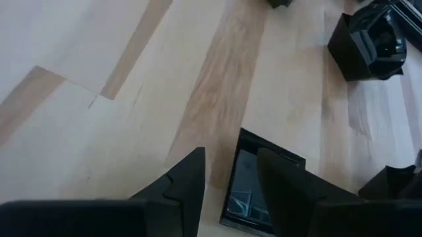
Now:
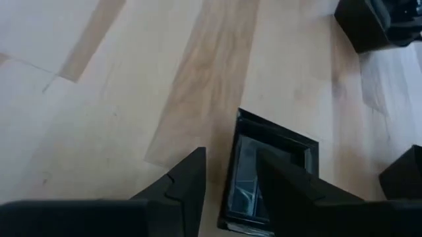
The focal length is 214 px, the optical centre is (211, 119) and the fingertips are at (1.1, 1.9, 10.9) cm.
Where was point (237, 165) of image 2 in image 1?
[237, 175]
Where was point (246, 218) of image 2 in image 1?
[243, 219]
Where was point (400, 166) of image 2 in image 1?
[375, 183]
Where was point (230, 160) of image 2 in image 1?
[231, 171]
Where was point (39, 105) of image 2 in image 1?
[84, 118]
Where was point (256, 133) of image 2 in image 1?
[254, 149]
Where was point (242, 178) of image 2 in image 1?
[240, 188]
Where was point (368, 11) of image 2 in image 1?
[355, 47]
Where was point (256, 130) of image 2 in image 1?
[254, 147]
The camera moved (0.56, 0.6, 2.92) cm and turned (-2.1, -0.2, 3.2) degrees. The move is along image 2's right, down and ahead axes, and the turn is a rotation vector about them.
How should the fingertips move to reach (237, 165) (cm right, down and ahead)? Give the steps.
Same point in image 1: (237, 175)
Lens distortion: small
With the camera's turn undone = (237, 175) rotated by (2.1, 0.2, -3.2) degrees = (240, 165)
Parallax in x = 240 - 237 = 3 px, too small to triangulate
Estimated depth ≈ 12.5 cm
Right of the camera = (x - centre x) × depth / focal length = (237 - 211) × 12.5 / 214 = 1.5 cm
Down from the camera = (y - centre y) × depth / focal length = (165 - 119) × 12.5 / 214 = 2.7 cm
Offset = (right, down, depth) - fingertips = (1.5, 2.7, 12.5) - (1.1, 1.9, 10.9) = (0.4, 0.8, 1.6) cm
Is that point where the fingertips would close? maybe
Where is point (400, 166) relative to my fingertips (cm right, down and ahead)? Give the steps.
Same point in image 1: (375, 183)
Lens distortion: small
With the camera's turn undone = (375, 183) rotated by (2.1, 0.2, -3.2) degrees = (378, 166)
Parallax in x = 378 - 400 = -22 px
Pixels from centre = 378 - 211 = 167 px
Depth = (focal length × move right - pixels from centre × move ahead) / parallax = (214 × 0.56 - 167 × 2.92) / (-22) = (119.84 - 487.64) / (-22) = -367.8 / (-22) = 16.7 cm
Right of the camera ≈ 14.9 cm
Down from the camera ≈ 3.7 cm
Offset = (right, down, depth) - fingertips = (14.9, 3.7, 16.7) - (1.1, 1.9, 10.9) = (13.8, 1.8, 5.8) cm
Is that point where the fingertips would close? no
